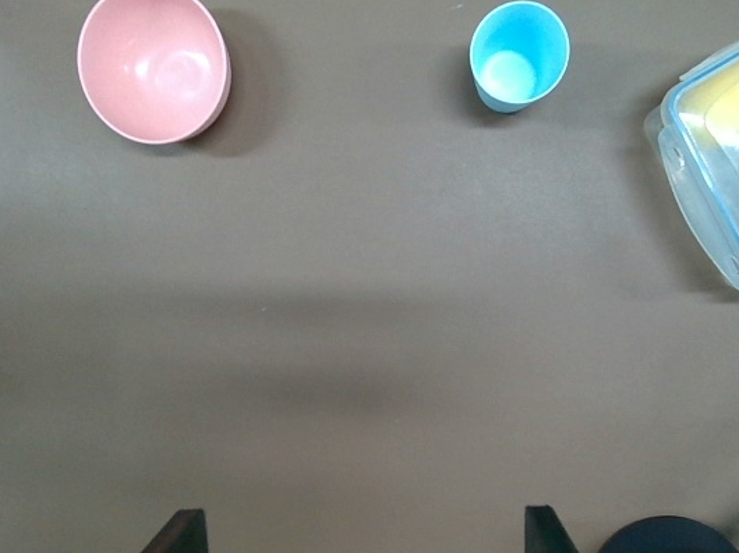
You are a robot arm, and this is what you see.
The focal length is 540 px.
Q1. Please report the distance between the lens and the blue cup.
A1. 48.3 centimetres

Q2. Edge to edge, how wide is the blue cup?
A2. 8.7 centimetres

